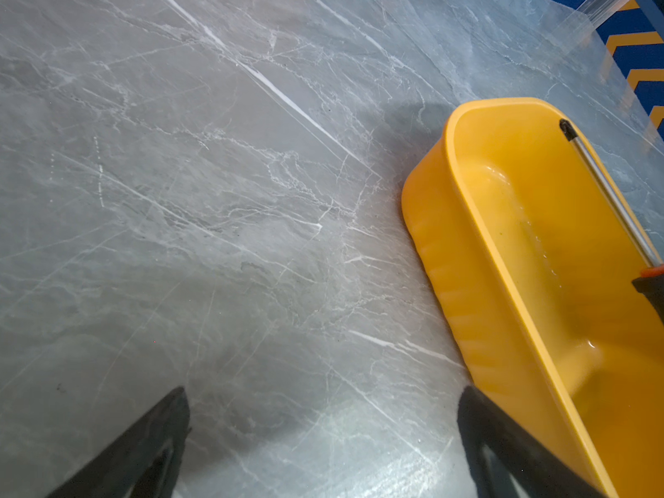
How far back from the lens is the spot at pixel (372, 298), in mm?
approx. 187 mm

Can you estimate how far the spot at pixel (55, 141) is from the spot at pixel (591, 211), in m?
approx. 0.370 m

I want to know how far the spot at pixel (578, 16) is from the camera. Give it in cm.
approx. 53.1 cm

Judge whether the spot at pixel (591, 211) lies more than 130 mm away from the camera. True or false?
true

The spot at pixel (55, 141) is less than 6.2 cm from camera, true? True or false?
false

